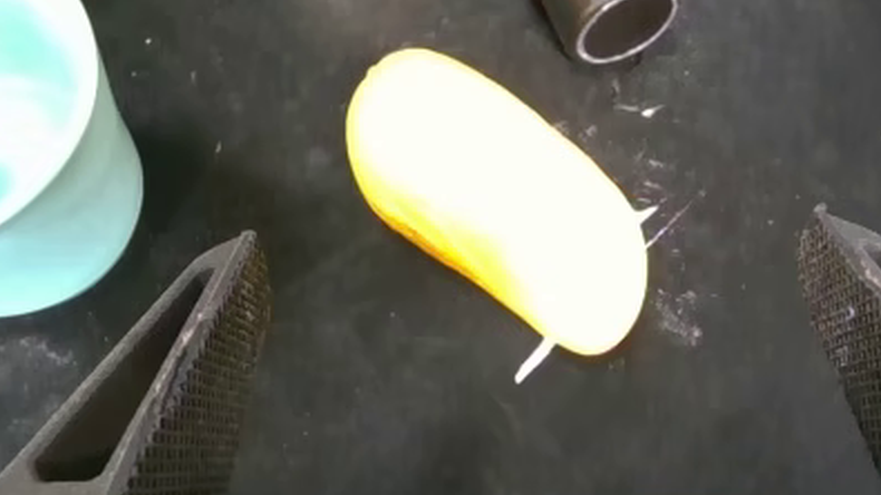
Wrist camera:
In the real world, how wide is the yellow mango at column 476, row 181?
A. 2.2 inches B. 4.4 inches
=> A
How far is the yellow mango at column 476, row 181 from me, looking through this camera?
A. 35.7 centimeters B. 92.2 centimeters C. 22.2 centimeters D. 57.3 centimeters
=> C
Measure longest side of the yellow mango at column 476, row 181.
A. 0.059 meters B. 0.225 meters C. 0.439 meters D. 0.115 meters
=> D
